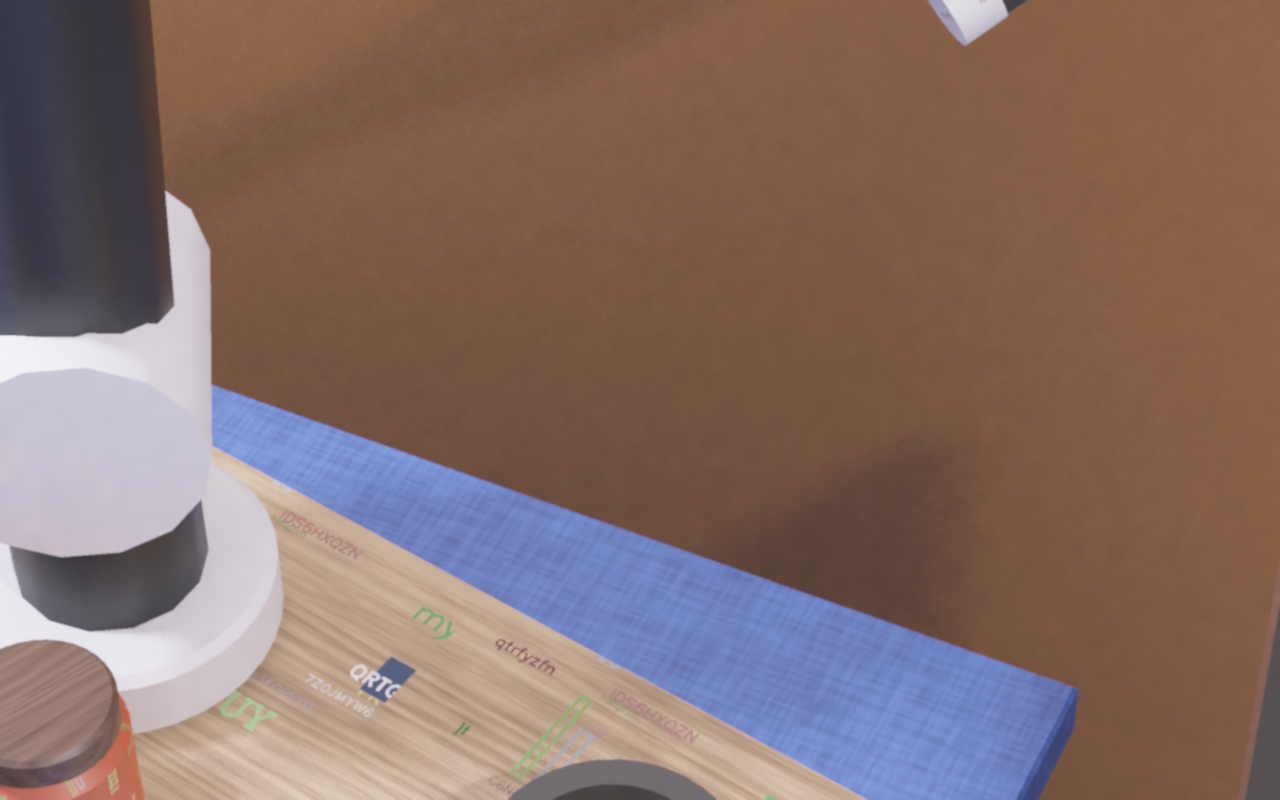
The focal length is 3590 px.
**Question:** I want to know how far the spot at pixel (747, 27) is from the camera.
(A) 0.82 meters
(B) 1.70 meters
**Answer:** B

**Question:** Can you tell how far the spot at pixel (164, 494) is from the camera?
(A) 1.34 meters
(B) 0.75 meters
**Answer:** A

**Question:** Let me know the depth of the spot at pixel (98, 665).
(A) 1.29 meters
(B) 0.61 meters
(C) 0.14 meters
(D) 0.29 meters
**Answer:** A

